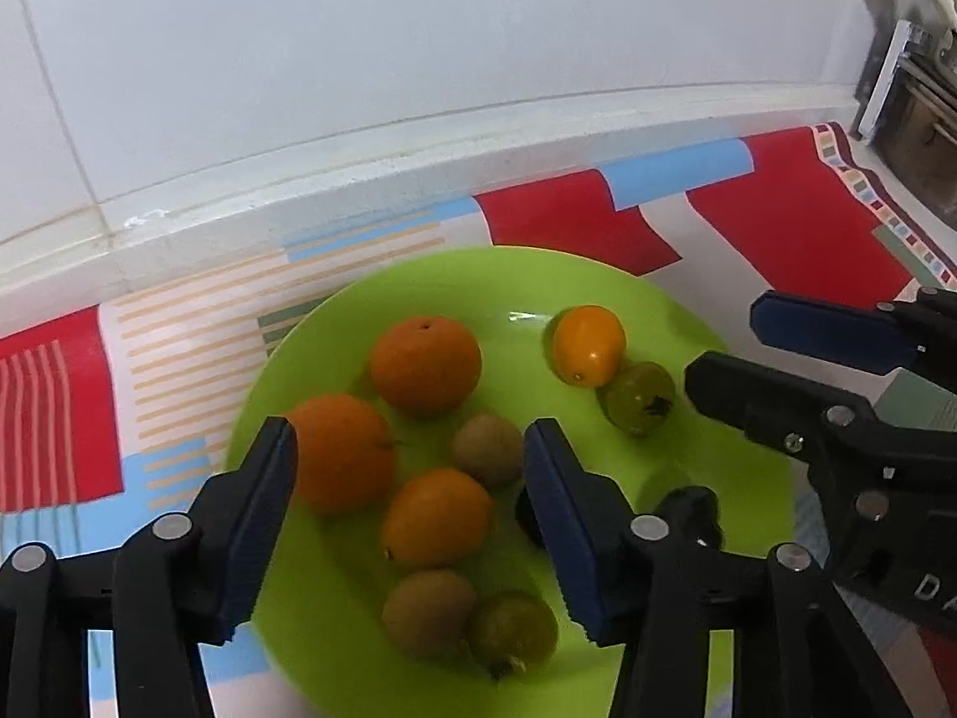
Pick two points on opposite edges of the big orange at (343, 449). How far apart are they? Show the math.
Actual size ≈ 4.0 cm
Endpoints: (336, 394), (351, 512)
Size in the image = √((351 − 336)² + (512 − 394)²) = 119 px
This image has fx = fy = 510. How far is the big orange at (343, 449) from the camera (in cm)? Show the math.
Depth = focal length × actual size / size in the image = 510 × 4.0 / 119 = 17.1 cm
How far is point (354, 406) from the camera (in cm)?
16.9
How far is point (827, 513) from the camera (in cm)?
6.8
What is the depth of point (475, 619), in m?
0.13
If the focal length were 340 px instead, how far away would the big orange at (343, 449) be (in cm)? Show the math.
Depth = focal length × actual size / size in the image = 340 × 4.0 / 119 = 11.4 cm
